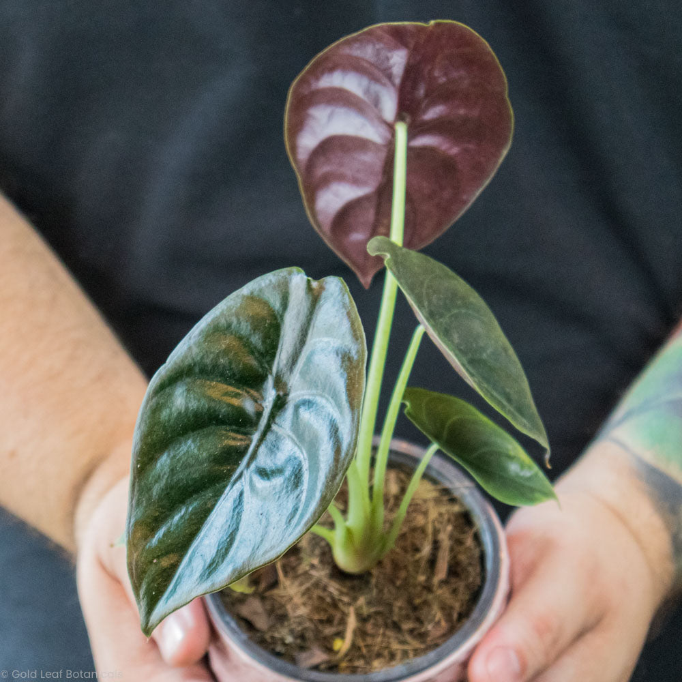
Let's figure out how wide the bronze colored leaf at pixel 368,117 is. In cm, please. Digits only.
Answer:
8.5
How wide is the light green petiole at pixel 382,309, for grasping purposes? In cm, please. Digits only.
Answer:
0.5
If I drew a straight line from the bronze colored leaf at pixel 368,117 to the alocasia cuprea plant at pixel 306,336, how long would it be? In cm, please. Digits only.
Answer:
12.2
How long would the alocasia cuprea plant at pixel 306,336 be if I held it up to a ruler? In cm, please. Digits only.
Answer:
21.6
